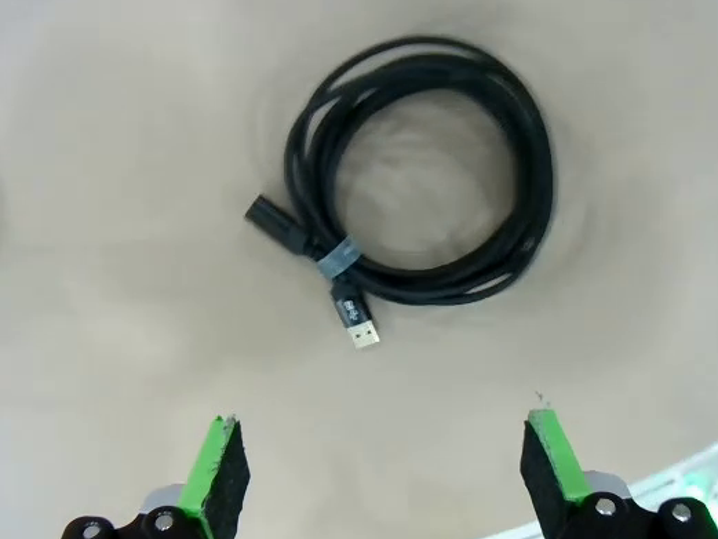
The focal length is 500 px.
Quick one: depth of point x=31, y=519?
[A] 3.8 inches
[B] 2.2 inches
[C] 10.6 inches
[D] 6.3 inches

C

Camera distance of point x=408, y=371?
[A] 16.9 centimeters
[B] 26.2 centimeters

B

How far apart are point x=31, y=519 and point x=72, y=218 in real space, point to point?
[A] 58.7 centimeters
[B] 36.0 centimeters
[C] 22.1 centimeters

C

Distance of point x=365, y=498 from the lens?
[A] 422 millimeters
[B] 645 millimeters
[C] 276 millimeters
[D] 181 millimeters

C

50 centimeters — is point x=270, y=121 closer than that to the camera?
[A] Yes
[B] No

A

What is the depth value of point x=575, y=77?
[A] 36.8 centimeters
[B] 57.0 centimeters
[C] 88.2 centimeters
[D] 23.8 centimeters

D

